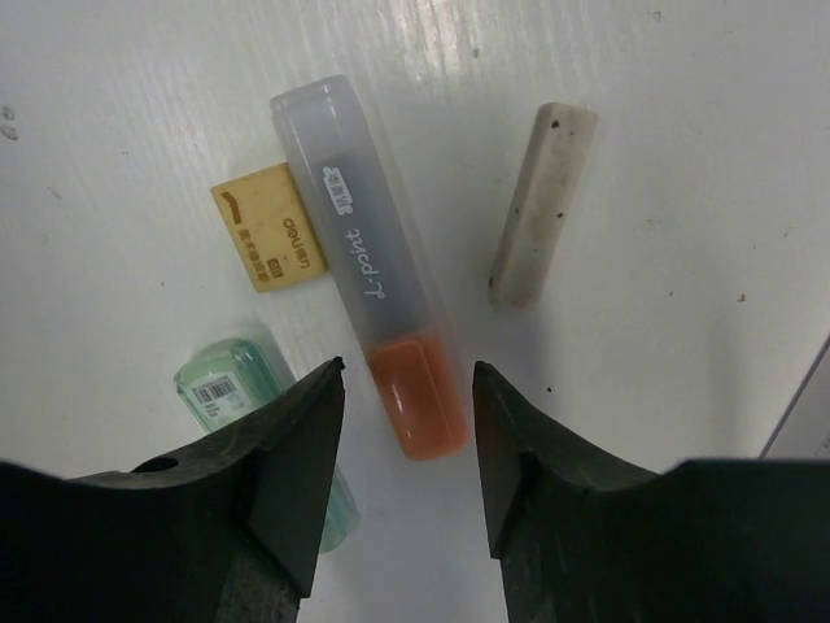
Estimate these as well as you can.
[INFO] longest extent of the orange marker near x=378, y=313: 4.5 inches
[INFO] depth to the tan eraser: 5.5 inches
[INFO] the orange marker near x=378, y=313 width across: 1.1 inches
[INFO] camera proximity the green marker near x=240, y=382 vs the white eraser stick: the white eraser stick
